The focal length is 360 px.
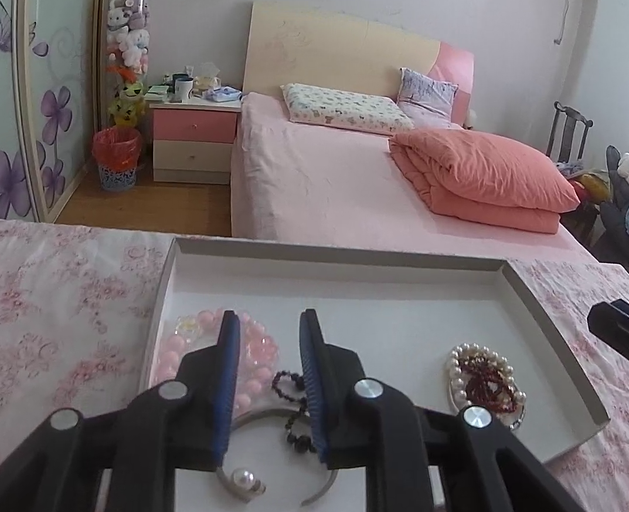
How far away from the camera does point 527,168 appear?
3.779ft

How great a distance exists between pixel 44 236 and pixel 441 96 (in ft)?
7.331

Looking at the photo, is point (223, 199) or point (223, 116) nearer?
point (223, 116)

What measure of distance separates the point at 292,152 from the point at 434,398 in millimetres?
1221

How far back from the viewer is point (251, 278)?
28.5 cm

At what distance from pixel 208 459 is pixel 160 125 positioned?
1859 mm

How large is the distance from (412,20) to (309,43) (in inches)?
28.27

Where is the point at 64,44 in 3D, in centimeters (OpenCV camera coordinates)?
(-111.4, -96.0, 113.4)

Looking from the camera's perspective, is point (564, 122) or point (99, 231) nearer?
point (99, 231)

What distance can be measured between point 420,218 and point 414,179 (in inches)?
10.03

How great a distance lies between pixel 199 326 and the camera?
0.230 m

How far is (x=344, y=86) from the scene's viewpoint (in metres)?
1.960

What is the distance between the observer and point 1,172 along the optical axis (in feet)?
2.930

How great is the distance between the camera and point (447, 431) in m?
0.072

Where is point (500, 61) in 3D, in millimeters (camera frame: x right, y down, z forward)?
(1415, -1373, 2109)

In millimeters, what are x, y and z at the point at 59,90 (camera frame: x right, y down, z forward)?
(-1147, -751, 1212)

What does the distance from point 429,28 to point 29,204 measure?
7.984 feet

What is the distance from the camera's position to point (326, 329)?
0.875 feet

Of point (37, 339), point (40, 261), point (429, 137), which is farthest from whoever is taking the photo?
point (429, 137)

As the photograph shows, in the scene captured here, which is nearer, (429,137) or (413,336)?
(413,336)

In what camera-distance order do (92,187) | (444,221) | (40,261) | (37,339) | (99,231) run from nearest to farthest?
(37,339) → (40,261) → (99,231) → (444,221) → (92,187)

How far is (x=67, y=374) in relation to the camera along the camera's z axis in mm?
181

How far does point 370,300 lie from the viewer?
0.991ft
